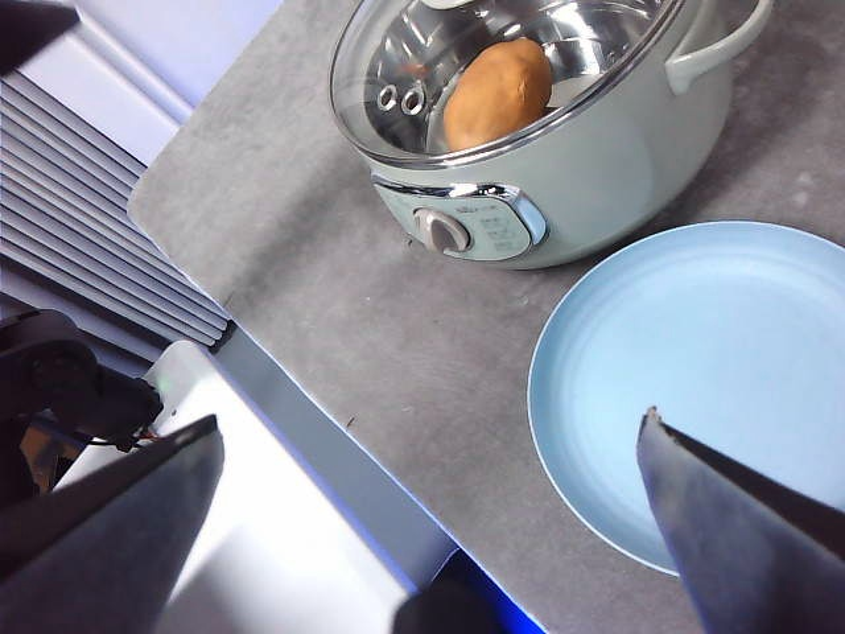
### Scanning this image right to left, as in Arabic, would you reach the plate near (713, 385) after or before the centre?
Before.

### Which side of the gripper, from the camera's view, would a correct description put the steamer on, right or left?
Right.

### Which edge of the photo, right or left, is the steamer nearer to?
Right.

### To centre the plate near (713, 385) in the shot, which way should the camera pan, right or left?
Right.

